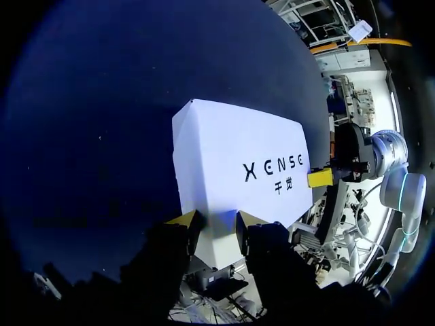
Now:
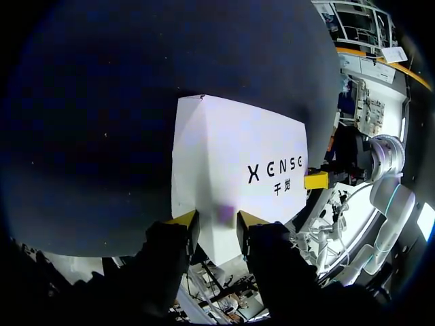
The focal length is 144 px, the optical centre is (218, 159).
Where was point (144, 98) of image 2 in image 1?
[139, 105]
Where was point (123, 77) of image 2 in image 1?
[119, 87]
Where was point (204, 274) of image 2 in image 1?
[233, 308]
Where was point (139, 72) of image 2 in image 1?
[133, 83]
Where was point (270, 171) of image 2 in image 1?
moved
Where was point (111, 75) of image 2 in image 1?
[109, 86]
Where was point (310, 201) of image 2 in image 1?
[327, 209]
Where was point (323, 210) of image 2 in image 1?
[343, 216]
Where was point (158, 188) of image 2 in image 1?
[160, 200]
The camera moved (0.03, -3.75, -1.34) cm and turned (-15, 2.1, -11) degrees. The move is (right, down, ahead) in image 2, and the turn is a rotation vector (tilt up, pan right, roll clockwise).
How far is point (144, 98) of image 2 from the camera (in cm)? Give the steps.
Match in image 1: (139, 105)
Lens distortion: too large to triangulate
Depth ≈ 10.4 cm
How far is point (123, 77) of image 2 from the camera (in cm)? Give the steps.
Match in image 1: (119, 87)
Lens distortion: too large to triangulate
Depth ≈ 8.5 cm
